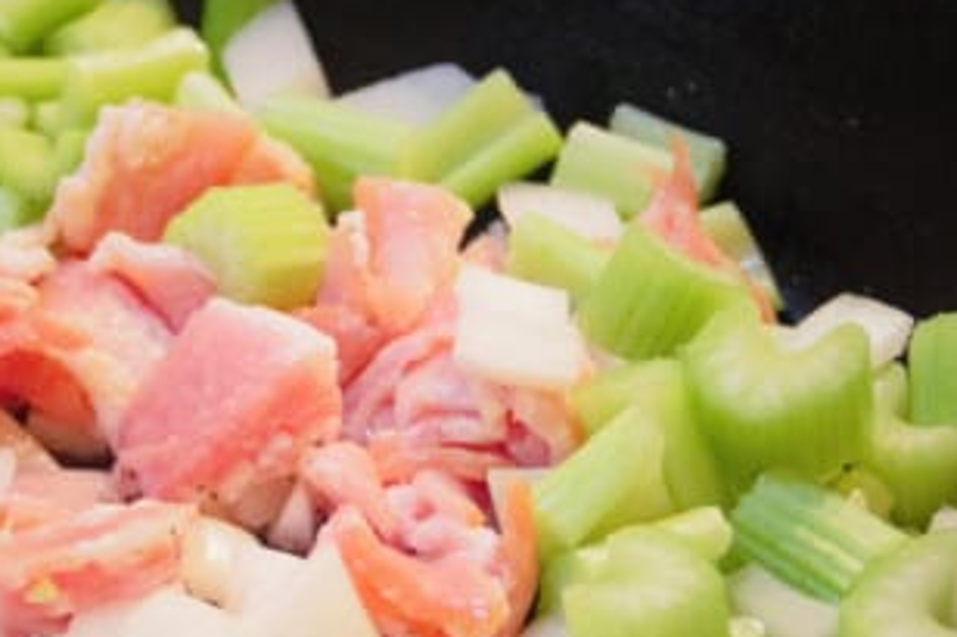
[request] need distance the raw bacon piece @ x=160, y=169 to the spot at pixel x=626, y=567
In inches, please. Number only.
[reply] 4.0
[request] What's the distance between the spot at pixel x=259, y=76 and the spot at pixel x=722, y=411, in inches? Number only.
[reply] 4.3
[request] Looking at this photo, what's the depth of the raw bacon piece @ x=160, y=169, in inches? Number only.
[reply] 18.6
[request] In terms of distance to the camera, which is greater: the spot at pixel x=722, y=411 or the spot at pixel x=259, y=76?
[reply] spot at pixel x=259, y=76
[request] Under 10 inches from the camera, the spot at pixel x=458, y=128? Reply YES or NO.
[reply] NO
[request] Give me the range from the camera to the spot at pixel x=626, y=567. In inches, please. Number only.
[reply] 16.2
